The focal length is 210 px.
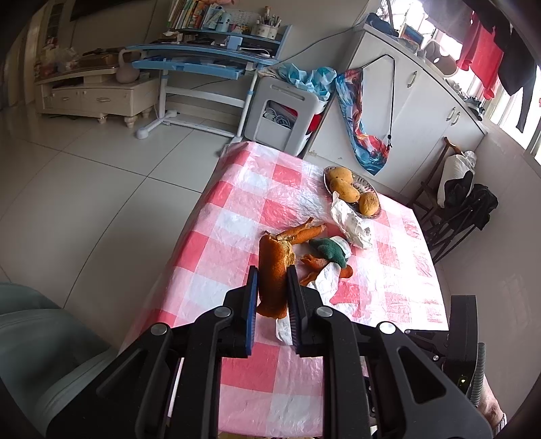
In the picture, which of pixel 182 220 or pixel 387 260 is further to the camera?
pixel 182 220

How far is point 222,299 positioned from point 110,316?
535 millimetres

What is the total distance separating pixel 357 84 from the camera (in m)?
0.884

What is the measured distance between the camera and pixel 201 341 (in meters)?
0.060

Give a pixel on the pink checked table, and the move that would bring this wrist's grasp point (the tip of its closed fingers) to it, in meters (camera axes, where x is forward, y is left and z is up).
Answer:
(236, 215), offset (0.166, 0.047, 0.040)

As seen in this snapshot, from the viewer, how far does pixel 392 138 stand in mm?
1084

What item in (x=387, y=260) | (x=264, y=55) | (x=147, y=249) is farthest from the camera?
(x=264, y=55)

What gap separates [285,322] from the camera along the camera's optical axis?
21.6 cm

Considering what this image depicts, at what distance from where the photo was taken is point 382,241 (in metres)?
0.369

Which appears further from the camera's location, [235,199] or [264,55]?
[264,55]

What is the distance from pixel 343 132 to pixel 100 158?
1.413 m

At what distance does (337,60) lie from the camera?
0.978 m

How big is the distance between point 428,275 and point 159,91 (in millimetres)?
1592

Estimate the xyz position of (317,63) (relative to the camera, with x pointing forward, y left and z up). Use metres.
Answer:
(1.022, -0.303, 0.981)

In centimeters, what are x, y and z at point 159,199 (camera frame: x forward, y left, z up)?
(79.8, 46.9, 8.5)

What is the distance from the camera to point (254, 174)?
37.1 cm

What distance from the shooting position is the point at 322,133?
1.162 meters

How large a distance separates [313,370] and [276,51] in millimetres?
1366
